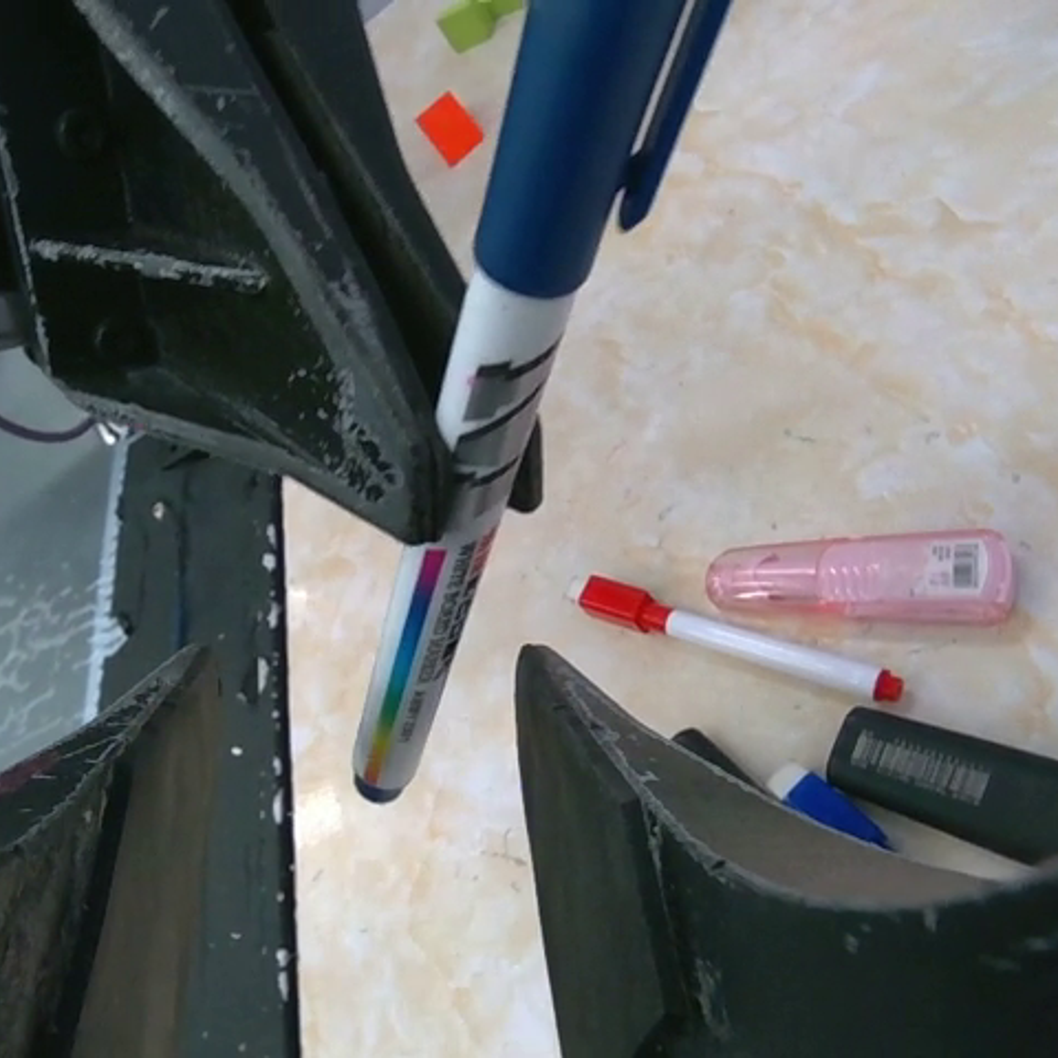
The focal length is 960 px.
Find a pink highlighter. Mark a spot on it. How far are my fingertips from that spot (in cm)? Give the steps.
Where the fingertips would meet: at (369, 667), depth: about 14.9 cm
Pink highlighter: at (922, 578), depth: about 26.4 cm
Forward = object depth - fingertip depth = 26.4 - 14.9 = 11.5 cm
Right of the fingertips: about 15.1 cm
Down from the fingertips: about -0.9 cm
Distance = sqrt(forward^2 + right^2 + down^2) = sqrt(11.5^2 + 15.1^2 + (-0.9)^2) = 19.0 cm
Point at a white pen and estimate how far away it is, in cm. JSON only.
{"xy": [611, 600], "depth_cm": 32.3}
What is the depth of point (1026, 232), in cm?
30.9
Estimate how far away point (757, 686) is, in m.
0.292
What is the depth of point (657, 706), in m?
0.309
